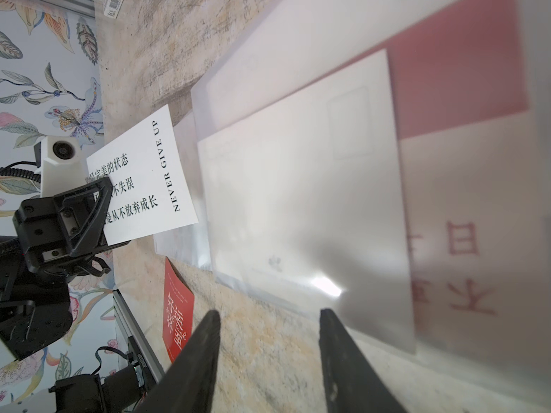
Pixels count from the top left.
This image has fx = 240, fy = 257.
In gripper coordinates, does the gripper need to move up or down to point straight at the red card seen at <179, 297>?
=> Down
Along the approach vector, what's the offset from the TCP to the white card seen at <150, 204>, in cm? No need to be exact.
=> 12 centimetres
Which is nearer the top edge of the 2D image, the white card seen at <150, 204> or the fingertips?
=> The white card seen at <150, 204>
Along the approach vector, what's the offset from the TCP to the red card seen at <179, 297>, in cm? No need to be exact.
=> 16 centimetres
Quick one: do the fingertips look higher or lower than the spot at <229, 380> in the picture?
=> Higher
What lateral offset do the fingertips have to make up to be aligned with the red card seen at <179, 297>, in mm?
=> 120 millimetres left
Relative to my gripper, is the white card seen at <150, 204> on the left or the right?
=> Left
